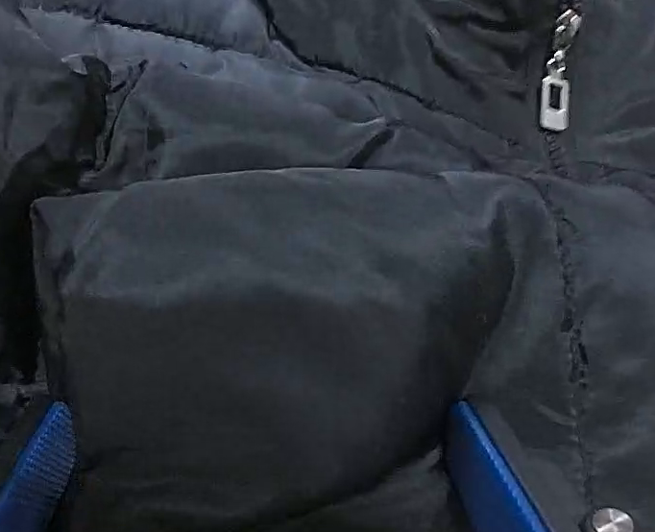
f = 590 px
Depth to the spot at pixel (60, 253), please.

9.5 centimetres

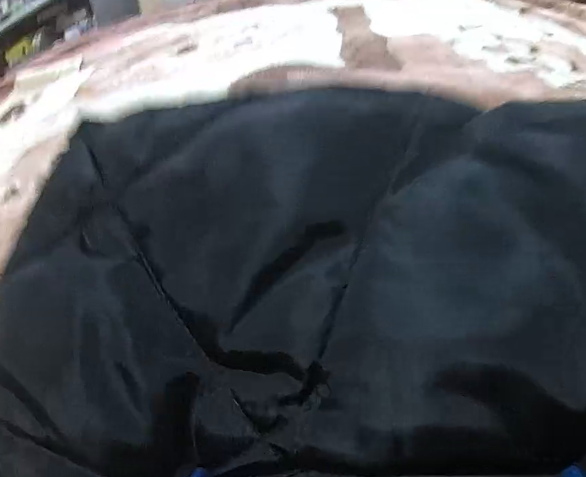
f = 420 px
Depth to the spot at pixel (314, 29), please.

57.7 centimetres

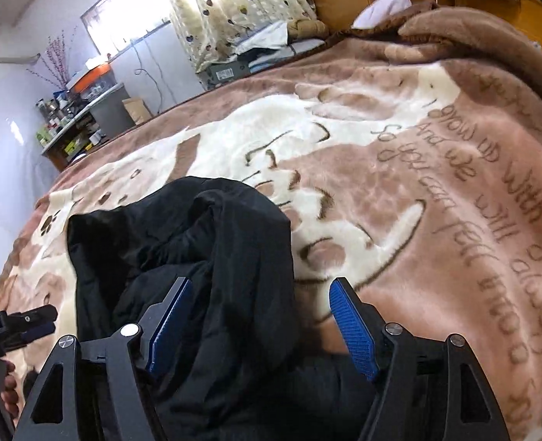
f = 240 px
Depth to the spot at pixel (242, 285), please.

14.7 centimetres

